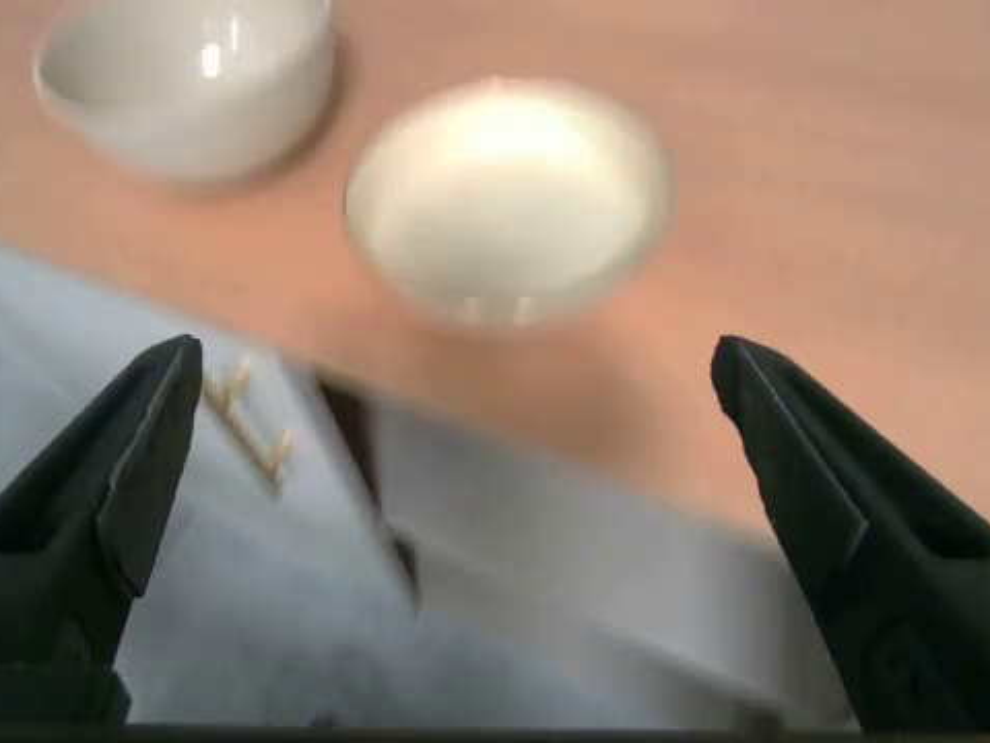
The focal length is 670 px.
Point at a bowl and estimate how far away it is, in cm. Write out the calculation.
Location: (508, 188)
Opposite edges: (345, 203), (669, 203)
Size in pixels = 669 − 345 = 324 px
Physical size ≈ 13.5 cm
Depth = focal length × physical size / size in pixels = 670 × 13.5 / 324 = 27.9 cm
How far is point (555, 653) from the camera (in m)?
0.782
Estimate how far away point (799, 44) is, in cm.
35.6
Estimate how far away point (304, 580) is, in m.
1.003
